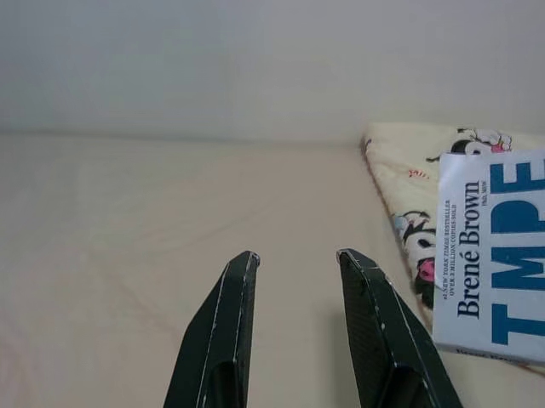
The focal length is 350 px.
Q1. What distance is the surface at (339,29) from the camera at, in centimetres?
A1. 85.3 cm.

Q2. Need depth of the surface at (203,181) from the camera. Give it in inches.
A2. It's roughly 32.8 in from the lens.

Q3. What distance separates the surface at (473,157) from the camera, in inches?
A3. Roughly 9.8 in from the viewpoint.

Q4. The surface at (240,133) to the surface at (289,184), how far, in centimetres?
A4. Estimated: 26.2 cm.

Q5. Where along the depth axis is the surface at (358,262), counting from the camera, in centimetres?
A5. It's about 9.8 cm away.

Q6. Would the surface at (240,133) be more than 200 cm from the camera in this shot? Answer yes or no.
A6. no

